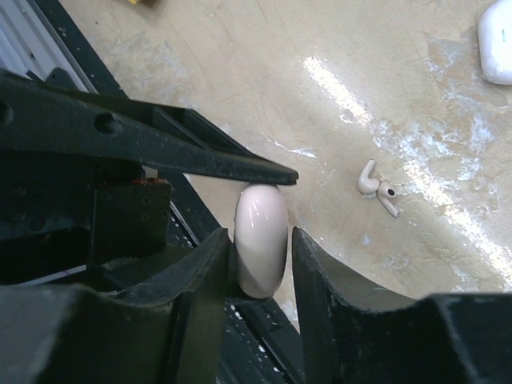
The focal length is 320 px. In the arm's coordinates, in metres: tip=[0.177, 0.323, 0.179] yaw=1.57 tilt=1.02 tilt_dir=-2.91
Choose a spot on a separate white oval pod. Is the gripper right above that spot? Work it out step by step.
Separate white oval pod: pixel (262, 211)
Where the gripper would land: (259, 234)
Error right in the image ≈ 0.007 m
Error up in the image ≈ 0.010 m
Image right, in the arm's axes = (cos(yaw), sin(yaw)) = (cos(1.57), sin(1.57)) = (0.001, 1.000)
Image up, in the arm's axes = (-sin(yaw), cos(yaw)) = (-1.000, 0.001)
Move = error right × image right + error up × image up = 0.007 × (0.001, 1.000) + 0.010 × (-1.000, 0.001) = (-0.010, 0.007) m
Target = tip + move = (0.177, 0.323) + (-0.010, 0.007) = (0.167, 0.330) m
Distance to move = √((-0.010)² + 0.007²) = 0.012 m
Lined up (within 0.02 m)? 0.012 < 0.02, so yes
